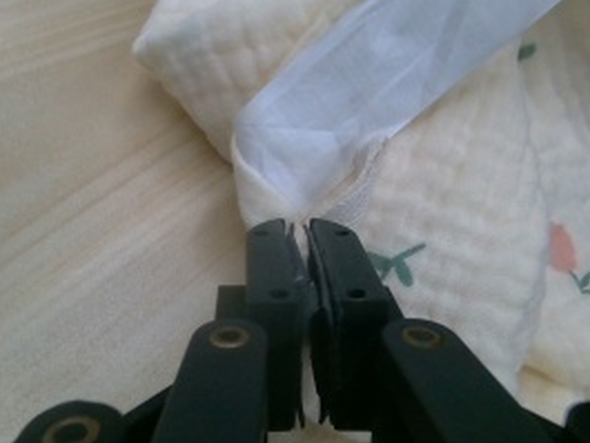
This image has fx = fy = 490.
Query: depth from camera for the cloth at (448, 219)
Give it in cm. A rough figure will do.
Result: 13cm or so.
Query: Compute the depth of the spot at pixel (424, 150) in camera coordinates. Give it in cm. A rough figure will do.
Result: Roughly 15cm from the viewpoint.
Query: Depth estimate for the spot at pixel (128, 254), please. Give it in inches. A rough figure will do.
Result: Approximately 4in.
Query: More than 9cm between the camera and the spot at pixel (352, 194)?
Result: yes
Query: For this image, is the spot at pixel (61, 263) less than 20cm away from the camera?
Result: yes
